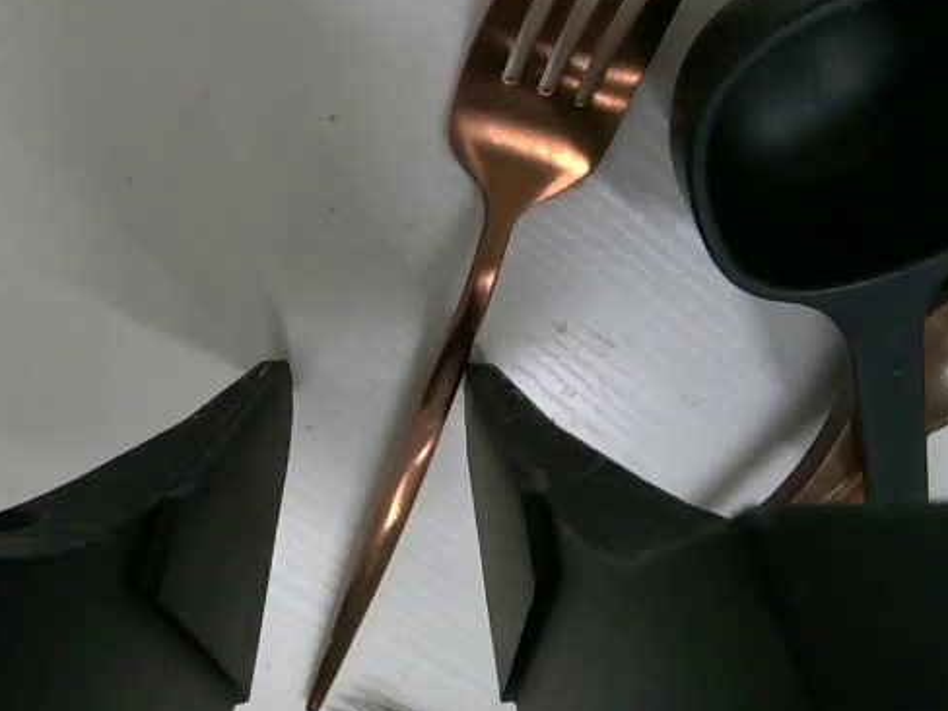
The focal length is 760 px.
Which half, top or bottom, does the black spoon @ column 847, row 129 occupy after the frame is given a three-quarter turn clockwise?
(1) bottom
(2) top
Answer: 2
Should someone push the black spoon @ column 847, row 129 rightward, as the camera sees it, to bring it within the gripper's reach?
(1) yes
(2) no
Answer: 2
